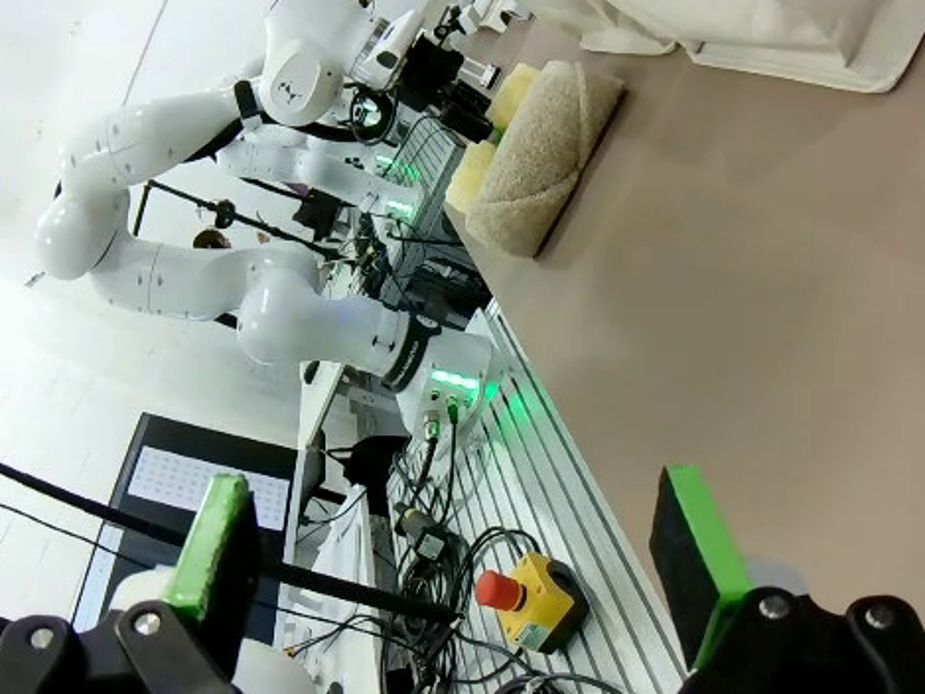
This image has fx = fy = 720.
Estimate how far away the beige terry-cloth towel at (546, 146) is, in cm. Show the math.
Real size: about 20.2 cm
Opposite edges: (495, 248), (584, 72)
Size in the image = sqrt((584 - 495)^2 + (248 - 72)^2) = 197 px
Depth = focal length * real size / size in the image = 720 * 20.2 / 197 = 73.8 cm
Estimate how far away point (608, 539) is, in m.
0.695
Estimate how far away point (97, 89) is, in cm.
426.2
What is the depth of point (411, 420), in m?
1.150
